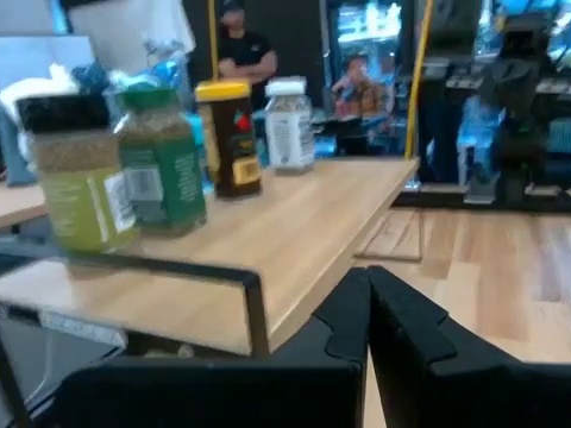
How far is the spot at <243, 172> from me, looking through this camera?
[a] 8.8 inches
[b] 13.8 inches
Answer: [b] 13.8 inches
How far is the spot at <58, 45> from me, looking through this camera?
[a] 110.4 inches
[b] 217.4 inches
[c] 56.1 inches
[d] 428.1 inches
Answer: [a] 110.4 inches
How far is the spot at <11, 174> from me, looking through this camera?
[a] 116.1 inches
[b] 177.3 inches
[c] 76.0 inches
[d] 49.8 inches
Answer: [d] 49.8 inches
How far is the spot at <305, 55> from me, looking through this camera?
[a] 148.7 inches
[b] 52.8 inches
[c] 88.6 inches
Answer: [c] 88.6 inches
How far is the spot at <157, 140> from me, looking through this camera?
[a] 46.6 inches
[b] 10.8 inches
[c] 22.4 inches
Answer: [b] 10.8 inches
